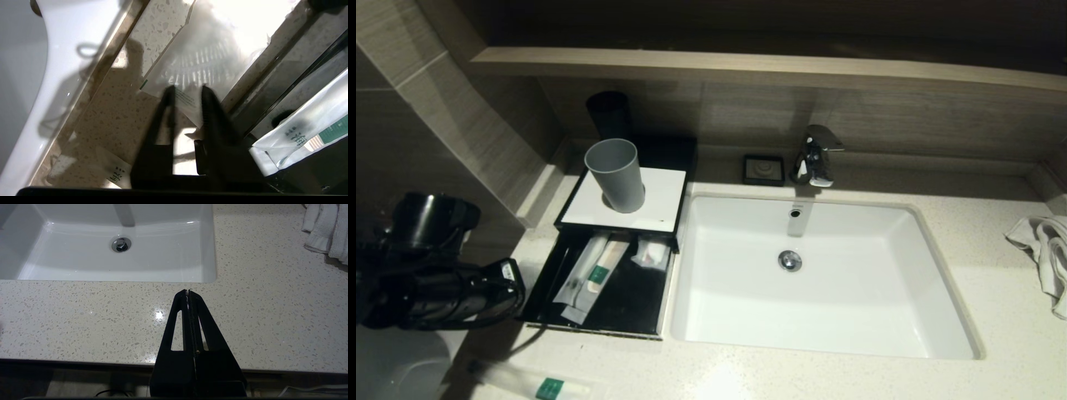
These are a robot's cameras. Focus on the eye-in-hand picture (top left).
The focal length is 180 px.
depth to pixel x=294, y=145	6 inches.
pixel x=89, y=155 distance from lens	7 inches.
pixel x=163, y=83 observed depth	6 inches.
